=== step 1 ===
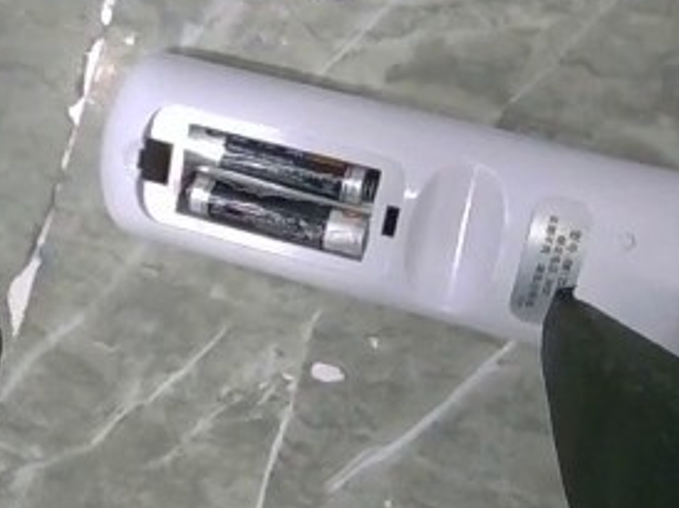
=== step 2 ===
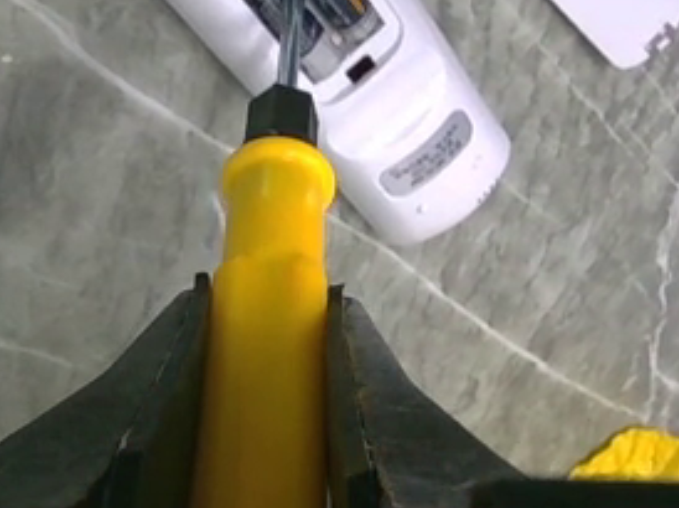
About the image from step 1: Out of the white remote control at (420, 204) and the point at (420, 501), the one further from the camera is the point at (420, 501).
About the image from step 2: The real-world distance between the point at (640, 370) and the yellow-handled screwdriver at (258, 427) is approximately 312 millimetres.
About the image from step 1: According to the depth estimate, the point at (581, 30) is 213 millimetres from the camera.
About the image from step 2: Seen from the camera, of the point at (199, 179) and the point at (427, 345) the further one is the point at (427, 345).
